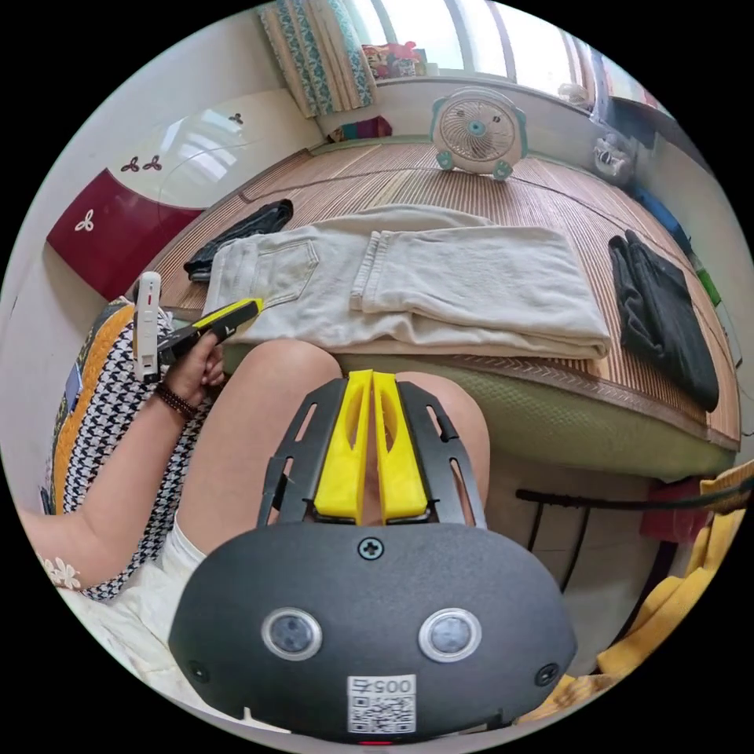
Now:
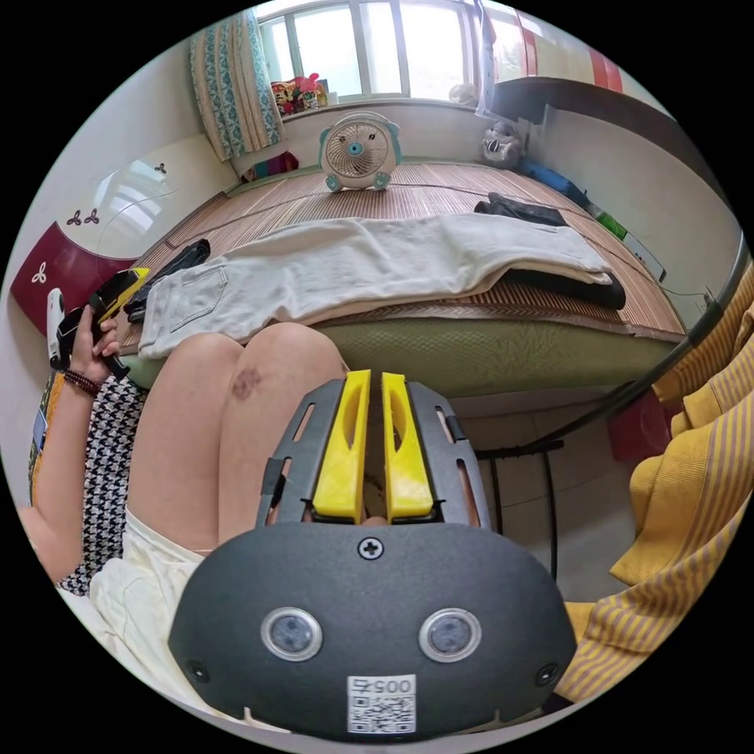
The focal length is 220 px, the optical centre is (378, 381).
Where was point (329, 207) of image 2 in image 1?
[443, 189]
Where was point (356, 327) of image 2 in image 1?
[487, 376]
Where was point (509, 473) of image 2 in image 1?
[550, 521]
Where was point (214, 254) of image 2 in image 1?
[299, 220]
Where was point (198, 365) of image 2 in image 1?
[282, 393]
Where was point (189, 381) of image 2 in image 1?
[269, 414]
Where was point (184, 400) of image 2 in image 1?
[262, 440]
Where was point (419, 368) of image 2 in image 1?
[535, 438]
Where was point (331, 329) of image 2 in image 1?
[455, 370]
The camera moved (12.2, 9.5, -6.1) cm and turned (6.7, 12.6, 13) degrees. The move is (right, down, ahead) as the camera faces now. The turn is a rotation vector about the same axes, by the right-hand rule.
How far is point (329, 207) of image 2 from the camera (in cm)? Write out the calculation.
Same point in image 1: (443, 189)
Lens distortion: too large to triangulate
Depth by eye: about 62.8 cm
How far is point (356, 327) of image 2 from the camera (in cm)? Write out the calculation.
Same point in image 1: (487, 376)
Lens distortion: too large to triangulate
Depth by eye: about 37.2 cm
